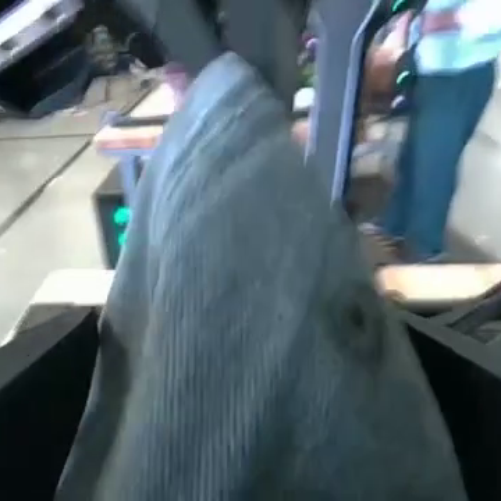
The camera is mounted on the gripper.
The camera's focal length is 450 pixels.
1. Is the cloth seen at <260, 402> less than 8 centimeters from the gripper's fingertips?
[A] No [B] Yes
[B]
